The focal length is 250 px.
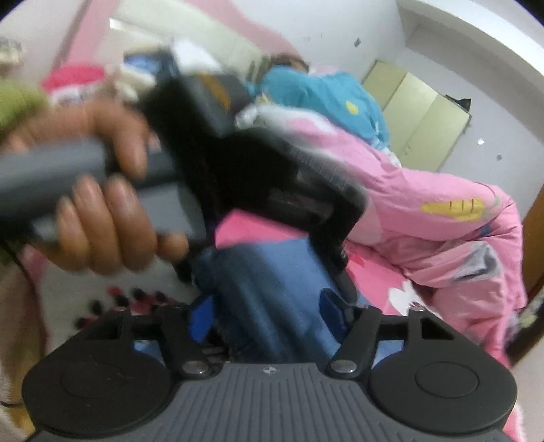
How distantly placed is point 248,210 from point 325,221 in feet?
0.14

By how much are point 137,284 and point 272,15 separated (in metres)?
1.49

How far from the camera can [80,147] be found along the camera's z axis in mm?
90

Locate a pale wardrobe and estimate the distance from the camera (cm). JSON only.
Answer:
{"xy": [425, 119], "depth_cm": 164.0}

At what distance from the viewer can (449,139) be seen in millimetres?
1572

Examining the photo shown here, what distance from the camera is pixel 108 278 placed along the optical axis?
16.9 centimetres

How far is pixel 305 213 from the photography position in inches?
5.62

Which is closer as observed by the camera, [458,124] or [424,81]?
[458,124]

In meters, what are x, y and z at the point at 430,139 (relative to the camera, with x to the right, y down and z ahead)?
(1.272, -0.763, 1.653)

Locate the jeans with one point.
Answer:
(272,272)

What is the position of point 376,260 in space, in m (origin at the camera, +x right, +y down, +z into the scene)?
(0.252, 0.059, 0.572)

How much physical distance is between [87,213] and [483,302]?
2.291ft

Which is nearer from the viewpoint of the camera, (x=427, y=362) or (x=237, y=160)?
(x=427, y=362)

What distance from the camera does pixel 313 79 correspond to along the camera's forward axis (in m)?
0.73

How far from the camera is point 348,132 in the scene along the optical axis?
0.77 metres

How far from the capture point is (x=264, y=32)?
1050mm

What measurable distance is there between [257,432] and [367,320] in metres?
0.06

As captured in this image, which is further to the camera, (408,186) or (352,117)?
(352,117)

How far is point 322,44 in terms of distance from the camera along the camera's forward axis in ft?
4.39
